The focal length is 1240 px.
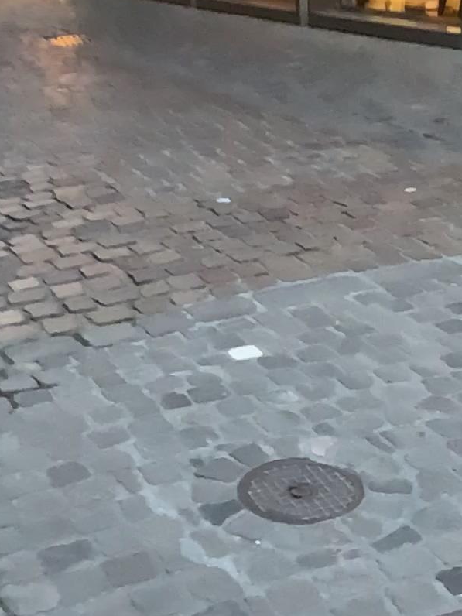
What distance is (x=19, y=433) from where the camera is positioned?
284cm

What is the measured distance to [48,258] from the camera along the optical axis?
400 cm

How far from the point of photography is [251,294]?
360 cm

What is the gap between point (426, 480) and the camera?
2533 mm

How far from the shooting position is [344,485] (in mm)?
2533

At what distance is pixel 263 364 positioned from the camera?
312 centimetres

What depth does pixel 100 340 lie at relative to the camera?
10.9 feet
